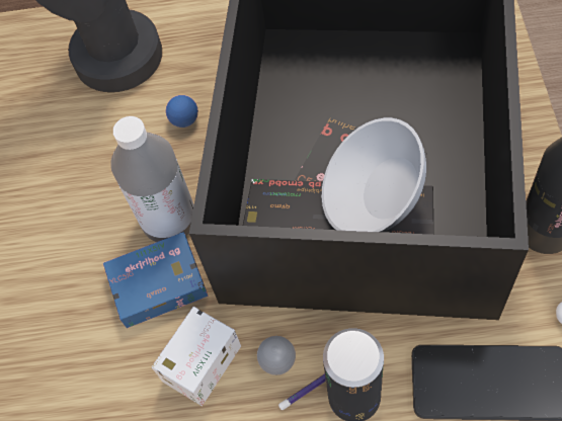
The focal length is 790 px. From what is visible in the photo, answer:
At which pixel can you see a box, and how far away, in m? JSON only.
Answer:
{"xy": [154, 279], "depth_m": 0.859}

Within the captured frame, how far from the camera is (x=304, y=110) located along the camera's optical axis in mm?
979

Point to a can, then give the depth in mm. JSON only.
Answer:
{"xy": [353, 374], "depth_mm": 681}

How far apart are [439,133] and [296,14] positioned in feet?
0.801

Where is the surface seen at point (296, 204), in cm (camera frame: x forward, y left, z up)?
(82.6, -1.6, 0.6)

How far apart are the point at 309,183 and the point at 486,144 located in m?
0.221

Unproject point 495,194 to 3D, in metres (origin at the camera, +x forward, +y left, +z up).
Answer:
(0.820, -0.222, 0.016)

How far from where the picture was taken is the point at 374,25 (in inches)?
40.22

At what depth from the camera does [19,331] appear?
2.870ft

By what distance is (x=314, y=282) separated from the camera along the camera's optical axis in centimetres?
79.2

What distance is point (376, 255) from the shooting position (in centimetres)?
72.3

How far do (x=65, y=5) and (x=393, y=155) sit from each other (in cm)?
41.0

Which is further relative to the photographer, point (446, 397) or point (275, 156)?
point (275, 156)

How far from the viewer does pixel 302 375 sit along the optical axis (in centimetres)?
82.2

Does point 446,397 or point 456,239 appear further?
point 446,397

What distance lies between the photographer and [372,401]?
29.14 inches

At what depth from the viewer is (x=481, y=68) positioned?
3.236 ft

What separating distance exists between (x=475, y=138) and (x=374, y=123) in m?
0.194
